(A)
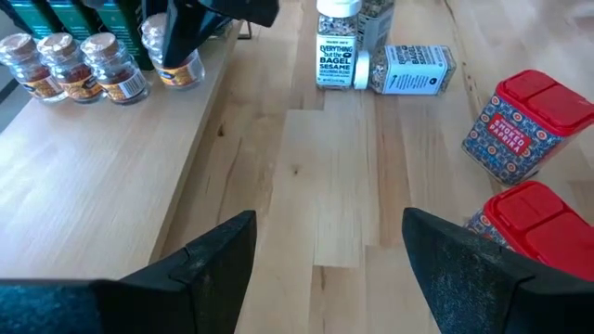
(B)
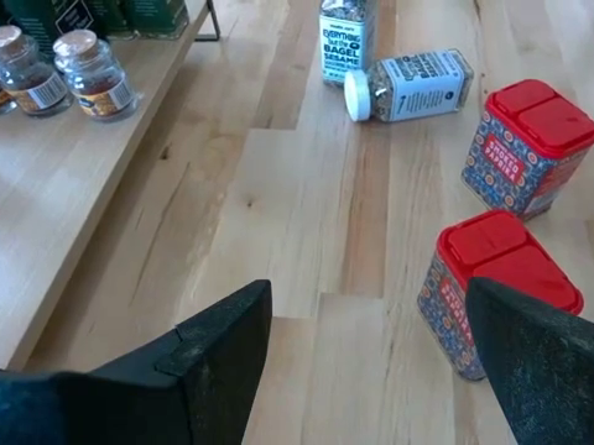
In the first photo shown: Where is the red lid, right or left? Right.
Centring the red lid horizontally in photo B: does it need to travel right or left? Left.
